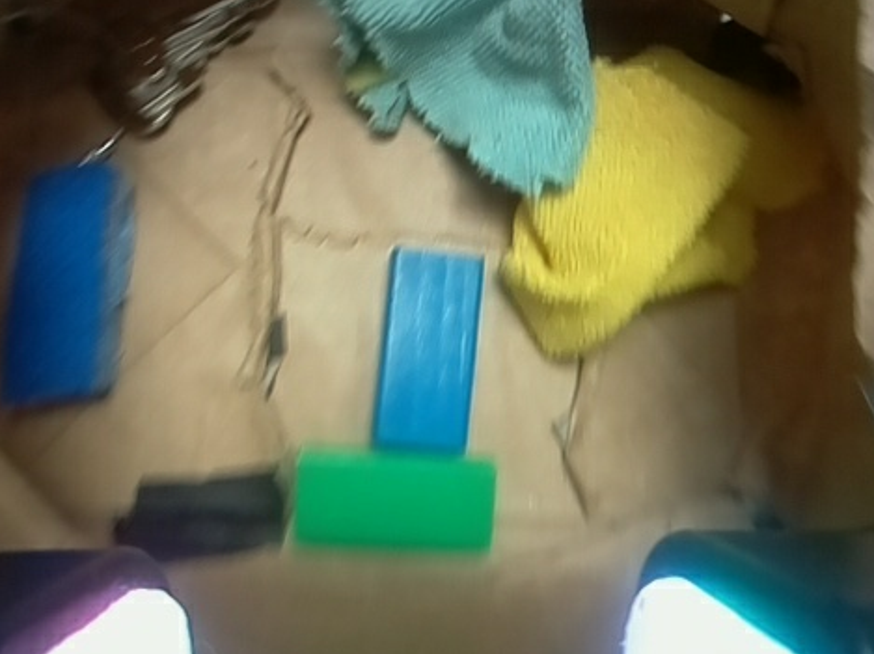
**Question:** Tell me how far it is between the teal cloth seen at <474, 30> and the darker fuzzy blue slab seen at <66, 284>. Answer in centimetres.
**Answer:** About 14.1 centimetres.

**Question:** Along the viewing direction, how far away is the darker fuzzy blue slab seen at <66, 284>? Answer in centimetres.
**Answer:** About 18.0 centimetres.

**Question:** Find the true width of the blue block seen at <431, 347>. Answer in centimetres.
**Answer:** About 2.9 centimetres.

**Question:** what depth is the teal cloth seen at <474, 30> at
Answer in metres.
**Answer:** About 0.175 metres.

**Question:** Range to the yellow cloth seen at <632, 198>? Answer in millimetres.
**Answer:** About 169 millimetres.

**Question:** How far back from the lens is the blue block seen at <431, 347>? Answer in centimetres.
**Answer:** About 18.9 centimetres.

